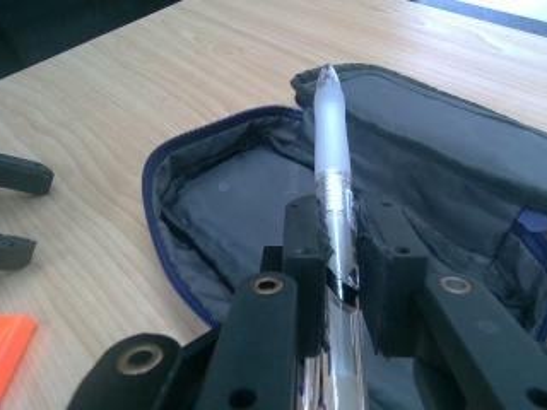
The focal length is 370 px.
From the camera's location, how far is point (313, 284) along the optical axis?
0.08 m

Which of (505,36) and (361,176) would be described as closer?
(361,176)

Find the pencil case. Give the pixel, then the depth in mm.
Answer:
(458, 146), 198 mm

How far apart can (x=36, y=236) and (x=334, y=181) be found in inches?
9.25

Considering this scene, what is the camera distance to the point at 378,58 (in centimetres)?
34.4

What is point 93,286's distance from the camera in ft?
0.75

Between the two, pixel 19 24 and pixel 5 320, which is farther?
pixel 19 24

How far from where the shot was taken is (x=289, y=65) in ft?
1.17

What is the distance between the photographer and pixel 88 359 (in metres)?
0.20

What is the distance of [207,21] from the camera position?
1.461 ft

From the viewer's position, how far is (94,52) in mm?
431

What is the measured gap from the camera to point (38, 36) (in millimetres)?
1010

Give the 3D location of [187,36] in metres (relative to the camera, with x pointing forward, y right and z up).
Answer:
(0.425, -0.096, 0.189)

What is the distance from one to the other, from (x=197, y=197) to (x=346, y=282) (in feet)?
0.56

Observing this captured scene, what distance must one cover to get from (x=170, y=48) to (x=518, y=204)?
1.229ft

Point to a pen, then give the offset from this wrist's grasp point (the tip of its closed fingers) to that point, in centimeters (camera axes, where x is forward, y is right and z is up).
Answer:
[332,161], offset (0.2, -0.1, 2.0)

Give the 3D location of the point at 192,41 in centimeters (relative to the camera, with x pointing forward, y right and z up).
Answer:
(41.6, -8.8, 17.9)

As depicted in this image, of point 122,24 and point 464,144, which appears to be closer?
point 464,144

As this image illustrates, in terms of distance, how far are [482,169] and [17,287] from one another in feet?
0.90
